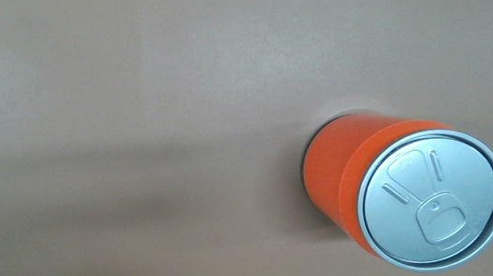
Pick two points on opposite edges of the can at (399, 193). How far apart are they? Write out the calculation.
Physical size ≈ 16.7 cm
Endpoints: (390, 262), (409, 119)
Apparent size = √((409 − 390)² + (262 − 119)²) = 144 px
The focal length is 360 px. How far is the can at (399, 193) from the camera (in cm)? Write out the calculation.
Depth = focal length × physical size / apparent size = 360 × 16.7 / 144 = 41.8 cm
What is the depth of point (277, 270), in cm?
63.1
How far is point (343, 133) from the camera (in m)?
0.492
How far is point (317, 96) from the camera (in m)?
0.576
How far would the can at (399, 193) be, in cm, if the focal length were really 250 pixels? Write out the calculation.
Depth = focal length × physical size / apparent size = 250 × 16.7 / 144 = 29.0 cm
